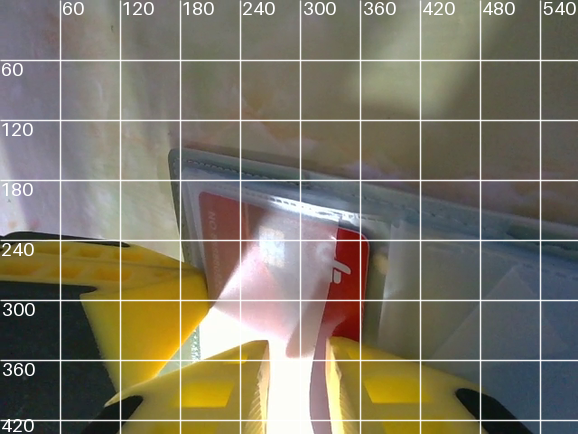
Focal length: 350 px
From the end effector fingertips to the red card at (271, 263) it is 25 mm.
